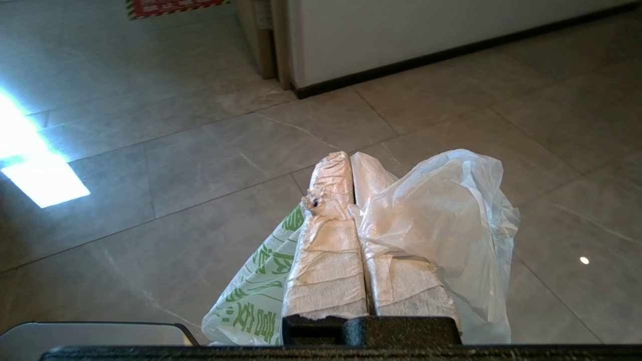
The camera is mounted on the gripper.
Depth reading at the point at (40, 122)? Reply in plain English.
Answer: The image puts the point at (40, 122) at a depth of 1.22 meters.
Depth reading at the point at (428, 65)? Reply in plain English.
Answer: The image puts the point at (428, 65) at a depth of 1.49 meters.
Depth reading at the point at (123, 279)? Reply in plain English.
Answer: The image puts the point at (123, 279) at a depth of 0.79 meters.
